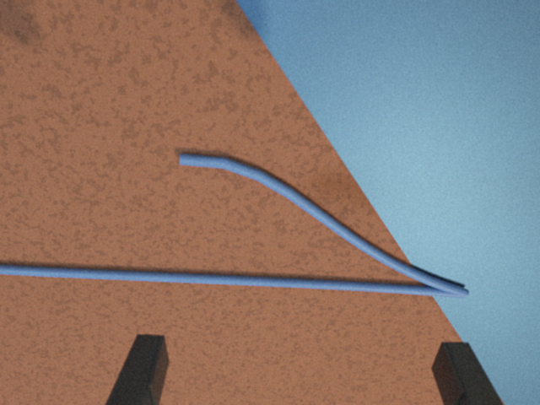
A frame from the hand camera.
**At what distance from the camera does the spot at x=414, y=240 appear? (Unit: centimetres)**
About 22.4 cm.

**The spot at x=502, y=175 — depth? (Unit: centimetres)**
It's roughly 20.3 cm from the lens.

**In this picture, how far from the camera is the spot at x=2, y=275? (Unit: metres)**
Depth: 0.226 m.

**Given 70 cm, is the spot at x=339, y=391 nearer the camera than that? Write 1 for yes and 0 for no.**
1

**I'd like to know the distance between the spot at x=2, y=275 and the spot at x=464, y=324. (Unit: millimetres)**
Around 273 mm.

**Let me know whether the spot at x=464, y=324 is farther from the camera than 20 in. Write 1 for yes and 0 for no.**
0

